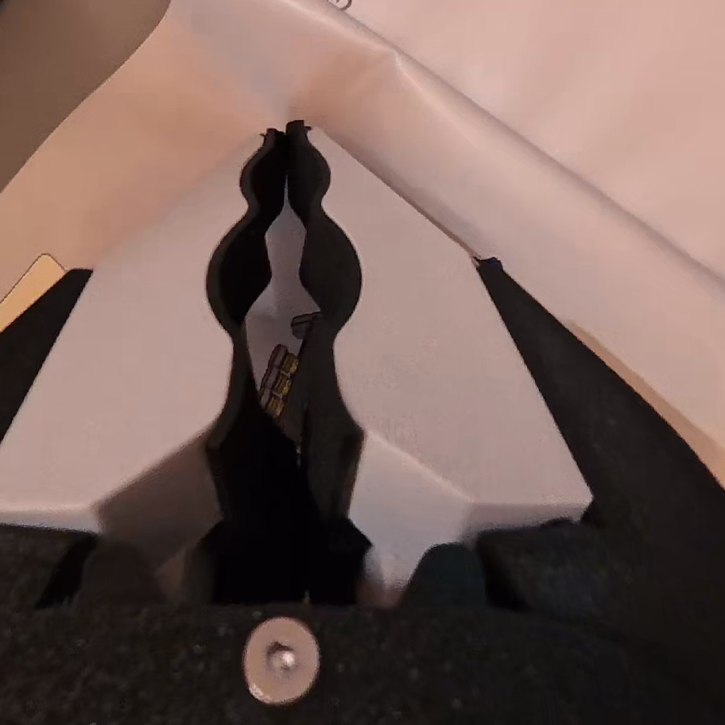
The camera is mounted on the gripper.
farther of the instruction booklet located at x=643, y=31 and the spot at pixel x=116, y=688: instruction booklet located at x=643, y=31
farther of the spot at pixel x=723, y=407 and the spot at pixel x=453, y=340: spot at pixel x=723, y=407
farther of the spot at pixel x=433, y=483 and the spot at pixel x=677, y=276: spot at pixel x=677, y=276
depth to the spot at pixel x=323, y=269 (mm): 110
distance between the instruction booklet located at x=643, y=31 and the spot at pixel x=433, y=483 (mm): 111
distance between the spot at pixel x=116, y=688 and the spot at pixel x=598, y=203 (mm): 115
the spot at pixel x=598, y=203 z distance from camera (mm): 130
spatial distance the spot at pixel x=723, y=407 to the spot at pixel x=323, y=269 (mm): 76
